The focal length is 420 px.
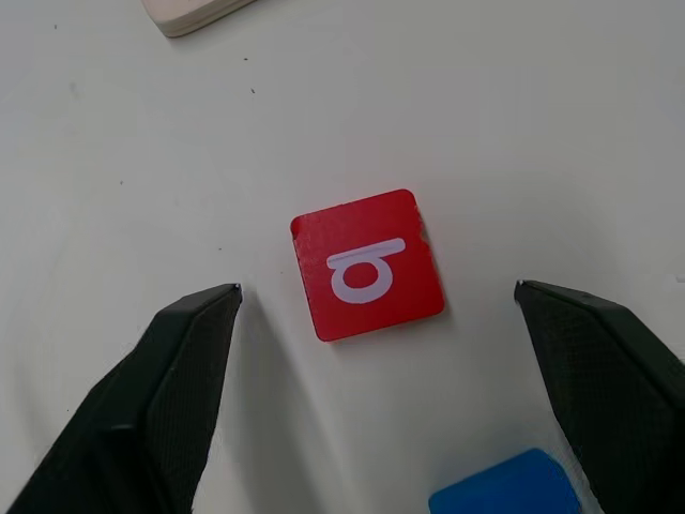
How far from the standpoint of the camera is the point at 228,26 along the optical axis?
0.435ft

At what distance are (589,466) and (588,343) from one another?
0.073 feet

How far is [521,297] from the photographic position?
9.9cm

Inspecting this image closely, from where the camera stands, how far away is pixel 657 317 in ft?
0.362

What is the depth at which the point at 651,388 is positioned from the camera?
6.1cm

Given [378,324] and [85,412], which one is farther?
[378,324]

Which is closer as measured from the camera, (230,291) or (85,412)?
(85,412)

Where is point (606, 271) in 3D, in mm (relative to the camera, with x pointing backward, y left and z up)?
(-113, -73, -4)

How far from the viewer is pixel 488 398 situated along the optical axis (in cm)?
10.4

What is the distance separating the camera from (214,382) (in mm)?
84

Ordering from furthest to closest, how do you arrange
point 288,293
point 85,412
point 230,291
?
point 288,293
point 230,291
point 85,412

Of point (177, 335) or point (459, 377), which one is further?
point (459, 377)

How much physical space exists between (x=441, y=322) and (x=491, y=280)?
1.7 centimetres

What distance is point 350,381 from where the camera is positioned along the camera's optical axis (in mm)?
108

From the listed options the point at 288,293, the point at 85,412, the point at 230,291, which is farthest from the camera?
the point at 288,293

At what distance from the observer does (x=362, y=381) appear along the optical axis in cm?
10.8

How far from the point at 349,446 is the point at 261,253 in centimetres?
5.5

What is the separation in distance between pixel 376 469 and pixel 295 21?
13.1 centimetres

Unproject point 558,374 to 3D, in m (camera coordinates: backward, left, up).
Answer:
(-0.085, -0.045, -0.024)

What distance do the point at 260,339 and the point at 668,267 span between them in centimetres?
11.0

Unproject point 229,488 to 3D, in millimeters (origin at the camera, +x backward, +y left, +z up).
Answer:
(-106, 27, -59)

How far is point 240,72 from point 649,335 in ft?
0.406

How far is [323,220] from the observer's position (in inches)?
4.16
